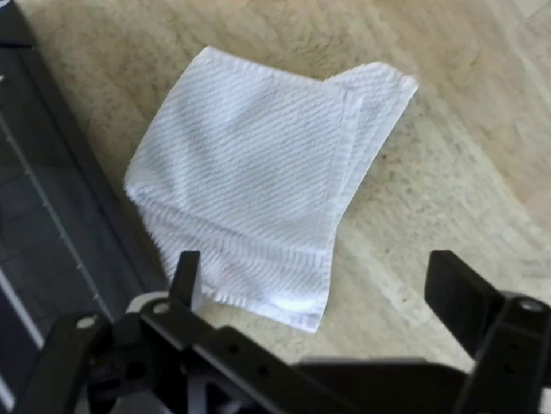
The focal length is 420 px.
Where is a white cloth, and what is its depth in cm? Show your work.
Location: (265, 137)
Edge pixels: (204, 292), (294, 75)
Span in pixels = √((294 − 204)² + (292 − 75)²) = 235 px
Actual span ≈ 19.1 cm
Depth = focal length × actual span ÷ span in pixels = 420 × 19.1 ÷ 235 = 34.1 cm
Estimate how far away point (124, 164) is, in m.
0.359
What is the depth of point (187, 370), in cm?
9.7
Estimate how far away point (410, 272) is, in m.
0.348
